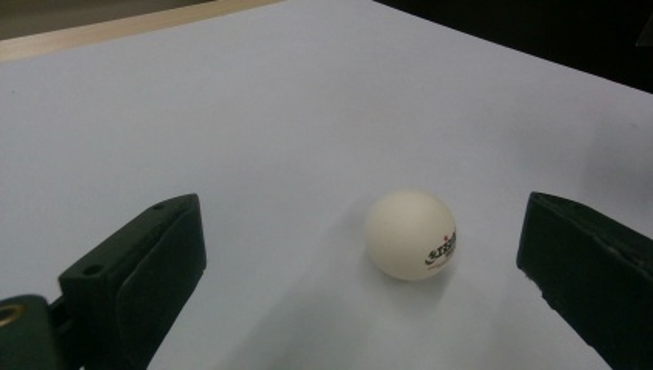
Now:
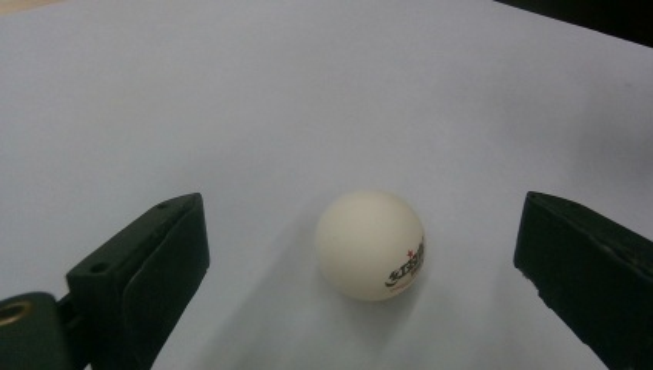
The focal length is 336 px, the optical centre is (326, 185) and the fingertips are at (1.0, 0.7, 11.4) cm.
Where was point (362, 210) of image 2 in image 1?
[407, 202]
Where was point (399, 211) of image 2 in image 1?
[436, 205]
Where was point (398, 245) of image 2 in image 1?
[436, 231]
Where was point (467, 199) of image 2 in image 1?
[488, 210]
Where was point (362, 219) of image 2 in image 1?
[407, 209]
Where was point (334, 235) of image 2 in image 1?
[385, 221]
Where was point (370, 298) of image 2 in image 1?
[409, 277]
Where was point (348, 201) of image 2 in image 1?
[392, 197]
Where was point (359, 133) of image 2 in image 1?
[394, 152]
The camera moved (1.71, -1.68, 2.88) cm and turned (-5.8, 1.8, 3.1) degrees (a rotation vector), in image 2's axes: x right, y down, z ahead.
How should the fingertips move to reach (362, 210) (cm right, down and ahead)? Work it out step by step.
Same point in image 1: (407, 202)
Lens distortion: small
With the camera's turn undone = (407, 202) rotated by (5.8, -1.8, -3.1) degrees = (396, 164)
Disparity in y = 164 - 210 = -46 px
Pixels from centre = 164 - 185 = -21 px
Depth = (focal length × move down - pixels from centre × move ahead) / disparity = (336 × (-1.68) - (-21) × 2.88) / (-46) = (-564.48 - (-60.48)) / (-46) = -504 / (-46) = 11.0 cm
Right of the camera = (x - centre x) × depth / focal length = (362 - 326) × 11.0 / 336 = 1.2 cm
Down from the camera = (y - centre y) × depth / focal length = (210 - 185) × 11.0 / 336 = 0.8 cm
Offset = (right, down, depth) - fingertips = (1.2, 0.8, 11.0) - (1.0, 0.7, 11.4) = (0.2, 0.1, -0.4) cm
Would the fingertips close on that exact spot? yes
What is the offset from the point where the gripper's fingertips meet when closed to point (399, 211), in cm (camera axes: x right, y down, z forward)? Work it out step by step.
Same point in image 1: (436, 205)
Lens distortion: small
With the camera's turn undone = (436, 205) rotated by (5.8, -1.8, -3.1) degrees = (424, 165)
Disparity in y = 165 - 211 = -46 px
Pixels from centre = 165 - 185 = -20 px
Depth = (focal length × move down - pixels from centre × move ahead) / disparity = (336 × (-1.68) - (-20) × 2.88) / (-46) = (-564.48 - (-57.6)) / (-46) = -506.88 / (-46) = 11.0 cm
Right of the camera = (x - centre x) × depth / focal length = (399 - 326) × 11.0 / 336 = 2.4 cm
Down from the camera = (y - centre y) × depth / focal length = (211 - 185) × 11.0 / 336 = 0.9 cm
Offset = (right, down, depth) - fingertips = (2.4, 0.9, 11.0) - (1.0, 0.7, 11.4) = (1.4, 0.2, -0.4) cm
Would the fingertips close on that exact spot? yes
